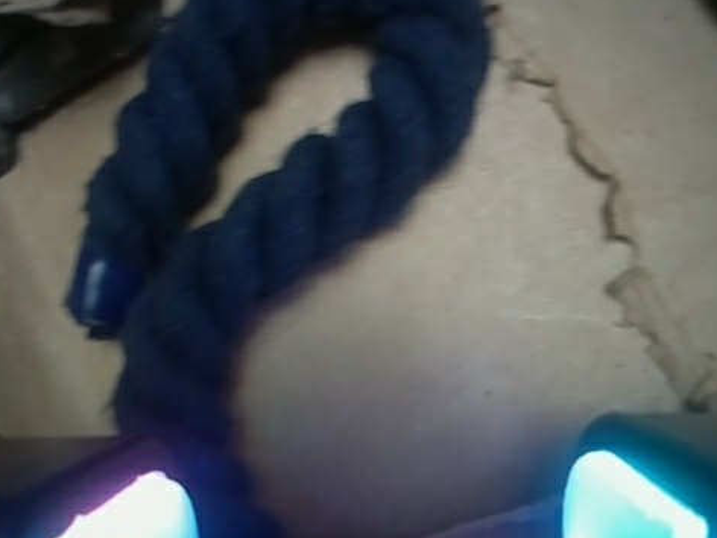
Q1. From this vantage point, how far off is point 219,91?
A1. about 82 mm

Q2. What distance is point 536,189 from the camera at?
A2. about 84 mm

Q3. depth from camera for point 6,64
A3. about 93 mm

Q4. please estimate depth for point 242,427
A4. about 86 mm

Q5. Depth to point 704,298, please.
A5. about 77 mm

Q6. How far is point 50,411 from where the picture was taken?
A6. about 90 mm

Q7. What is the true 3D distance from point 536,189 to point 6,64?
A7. about 102 mm

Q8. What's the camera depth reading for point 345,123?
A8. about 79 mm

